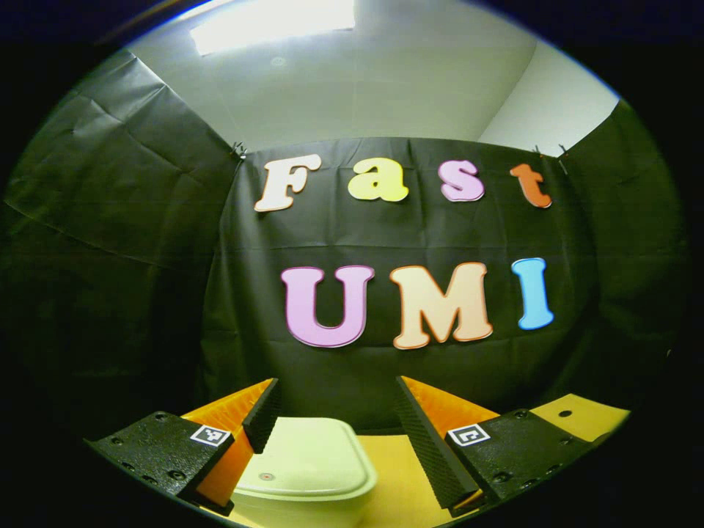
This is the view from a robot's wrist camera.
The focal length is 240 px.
closest to cam between the spot at pixel column 353, row 375 and the spot at pixel column 367, row 152? The spot at pixel column 353, row 375
Judging by depth only, is the spot at pixel column 219, row 188 nearer to the viewer than the spot at pixel column 184, row 366? Reply YES or NO. NO
How far does the spot at pixel column 388, row 195 lie from the point of view of this shot, in centimeters? Approximately 82.2 centimeters
Please compute the straight-line distance between the spot at pixel column 388, row 195 and the spot at pixel column 353, row 375. (Unit: centimeters) Approximately 72.3 centimeters
The spot at pixel column 394, row 199 — depth, in centimeters? Approximately 81.5 centimeters
Work out how far the spot at pixel column 365, row 215 is from the camera's viewpoint. (Unit: centimeters) Approximately 81.0 centimeters
How far apart, point to point, are the spot at pixel column 367, row 152 and the spot at pixel column 184, row 366, in centimeters? Approximately 119.2 centimeters
